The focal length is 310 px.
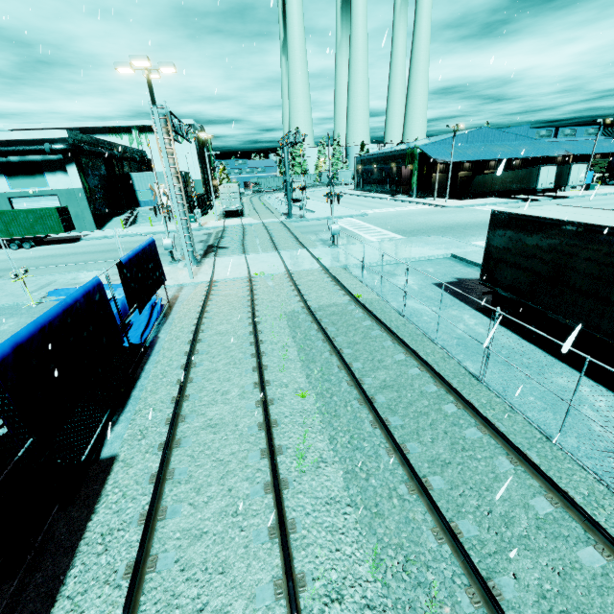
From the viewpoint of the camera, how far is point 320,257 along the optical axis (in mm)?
20141

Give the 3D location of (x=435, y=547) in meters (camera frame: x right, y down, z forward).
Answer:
(1.90, 3.56, 4.54)

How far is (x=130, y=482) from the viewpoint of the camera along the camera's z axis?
5.85m

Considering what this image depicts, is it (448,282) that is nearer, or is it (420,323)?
(420,323)

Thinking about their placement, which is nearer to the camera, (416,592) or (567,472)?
(416,592)

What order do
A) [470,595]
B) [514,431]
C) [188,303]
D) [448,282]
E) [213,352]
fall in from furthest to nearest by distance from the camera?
[448,282] > [188,303] > [213,352] > [514,431] > [470,595]

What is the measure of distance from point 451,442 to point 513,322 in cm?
683

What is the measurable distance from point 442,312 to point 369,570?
33.7ft

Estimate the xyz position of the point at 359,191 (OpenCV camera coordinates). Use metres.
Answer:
(12.99, -28.71, 76.25)

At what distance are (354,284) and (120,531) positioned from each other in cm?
1245

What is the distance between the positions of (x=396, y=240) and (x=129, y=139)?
6044 cm

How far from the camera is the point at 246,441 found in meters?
6.54

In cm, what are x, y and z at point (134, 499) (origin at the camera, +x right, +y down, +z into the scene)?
(-308, 344, 549)

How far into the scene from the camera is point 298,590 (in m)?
4.12

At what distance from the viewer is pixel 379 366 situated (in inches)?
346

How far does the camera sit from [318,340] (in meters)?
10.3

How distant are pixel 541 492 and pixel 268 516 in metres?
4.63

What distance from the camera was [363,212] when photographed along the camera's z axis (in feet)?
129

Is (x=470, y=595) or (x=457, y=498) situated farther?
(x=457, y=498)

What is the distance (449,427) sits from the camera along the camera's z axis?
6.61 meters

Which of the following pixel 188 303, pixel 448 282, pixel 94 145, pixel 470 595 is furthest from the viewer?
pixel 94 145

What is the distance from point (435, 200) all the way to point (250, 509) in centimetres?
5070

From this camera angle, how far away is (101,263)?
23.2 m
